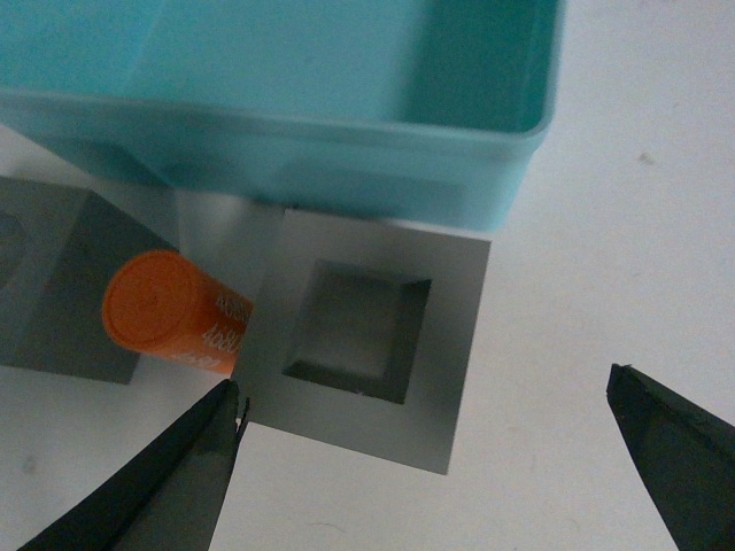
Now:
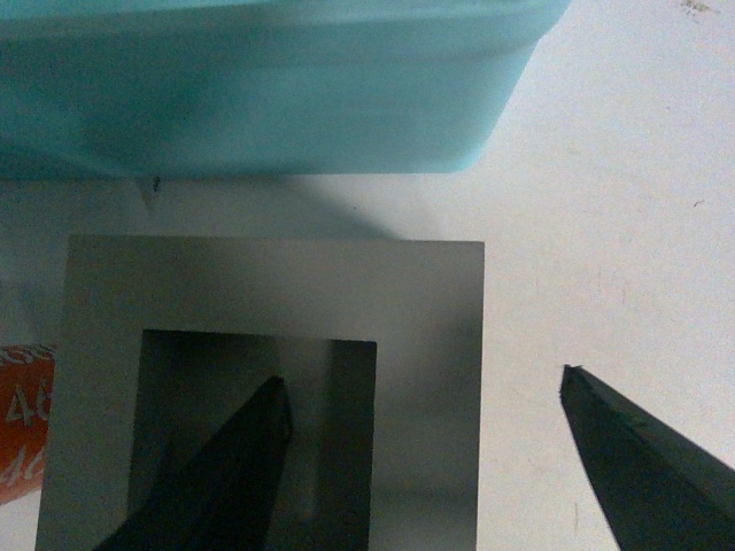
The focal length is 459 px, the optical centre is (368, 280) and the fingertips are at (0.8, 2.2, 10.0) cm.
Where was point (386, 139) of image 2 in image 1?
[445, 200]
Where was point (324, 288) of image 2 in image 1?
[411, 252]
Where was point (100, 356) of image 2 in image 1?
[294, 268]
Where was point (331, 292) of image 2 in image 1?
[414, 254]
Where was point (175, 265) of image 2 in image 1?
[335, 233]
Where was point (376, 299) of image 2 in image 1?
[436, 260]
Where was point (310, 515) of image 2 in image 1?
[380, 378]
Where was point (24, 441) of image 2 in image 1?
[231, 328]
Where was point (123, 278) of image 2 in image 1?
[309, 234]
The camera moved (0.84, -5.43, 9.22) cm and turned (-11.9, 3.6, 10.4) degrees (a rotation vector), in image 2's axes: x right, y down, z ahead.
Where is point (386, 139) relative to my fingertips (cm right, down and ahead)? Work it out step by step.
Same point in image 1: (445, 200)
Lens distortion: small
With the camera's turn undone = (445, 200) rotated by (11.9, -3.6, -10.4) degrees = (394, 87)
Parallax in y = 87 - 139 = -52 px
Pixels from centre = 87 - 280 = -193 px
Depth = (focal length * move down - pixels from centre * move ahead) / parallax = (459 * (-5.43) - (-193) * 9.22) / (-52) = (-2492.37 - (-1779.46)) / (-52) = -712.91 / (-52) = 13.7 cm
Right of the camera = (x - centre x) * depth / focal length = (386 - 368) * 13.7 / 459 = 0.5 cm
Down from the camera = (y - centre y) * depth / focal length = (139 - 280) * 13.7 / 459 = -4.2 cm
From the fingertips = (right, down, depth) - fingertips = (0.5, -4.2, 13.7) - (0.8, 2.2, 10.0) = (-0.3, -6.4, 3.7) cm
Is that point where the fingertips would close? no
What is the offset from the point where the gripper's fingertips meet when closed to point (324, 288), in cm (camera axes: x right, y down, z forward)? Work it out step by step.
Same point in image 1: (411, 252)
Lens distortion: small
With the camera's turn undone = (411, 252) rotated by (11.9, -3.6, -10.4) degrees = (368, 149)
Parallax in y = 149 - 288 = -139 px
Pixels from centre = 149 - 280 = -131 px
Depth = (focal length * move down - pixels from centre * move ahead) / parallax = (459 * (-5.43) - (-131) * 9.22) / (-139) = (-2492.37 - (-1207.82)) / (-139) = -1284.55 / (-139) = 9.2 cm
Right of the camera = (x - centre x) * depth / focal length = (324 - 368) * 9.2 / 459 = -0.9 cm
Down from the camera = (y - centre y) * depth / focal length = (288 - 280) * 9.2 / 459 = 0.2 cm
From the fingertips = (right, down, depth) - fingertips = (-0.9, 0.2, 9.2) - (0.8, 2.2, 10.0) = (-1.7, -2.0, -0.8) cm
Is that point where the fingertips would close? no
